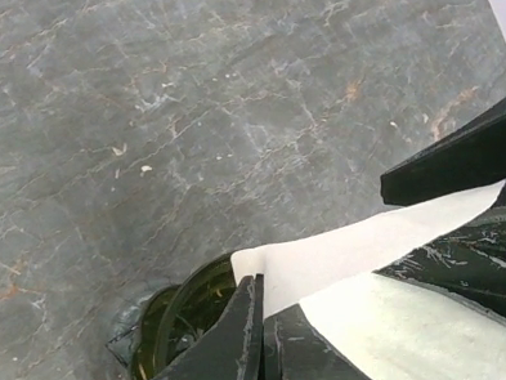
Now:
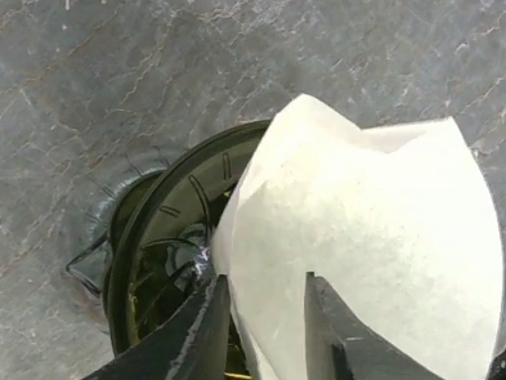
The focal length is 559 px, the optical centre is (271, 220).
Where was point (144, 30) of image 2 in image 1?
[167, 196]
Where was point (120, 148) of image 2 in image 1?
[139, 276]
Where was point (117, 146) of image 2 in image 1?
[138, 274]
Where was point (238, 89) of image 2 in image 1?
[229, 243]
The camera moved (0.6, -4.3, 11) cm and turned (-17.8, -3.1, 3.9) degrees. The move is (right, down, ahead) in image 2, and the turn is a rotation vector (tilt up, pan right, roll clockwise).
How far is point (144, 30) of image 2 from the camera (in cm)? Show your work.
In image 1: (167, 196)
Lens distortion: small
Corrected for the turn = (167, 196) rotated by (17.8, 3.1, -3.9) degrees = (185, 22)
Disparity in x = 185 - 144 = 41 px
Pixels from centre = 185 - 271 = -86 px
Depth = (focal length * move right - pixels from centre * move ahead) / disparity = (559 * 0.6 - (-86) * 11) / 41 = (335.4 - (-946)) / 41 = 1281.4 / 41 = 31.3 cm
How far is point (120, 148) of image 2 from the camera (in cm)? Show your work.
In image 1: (139, 276)
Lens distortion: small
Corrected for the turn = (139, 276) rotated by (17.8, 3.1, -3.9) degrees = (167, 109)
Disparity in x = 167 - 120 = 47 px
Pixels from centre = 167 - 271 = -104 px
Depth = (focal length * move right - pixels from centre * move ahead) / disparity = (559 * 0.6 - (-104) * 11) / 47 = (335.4 - (-1144)) / 47 = 1479.4 / 47 = 31.5 cm
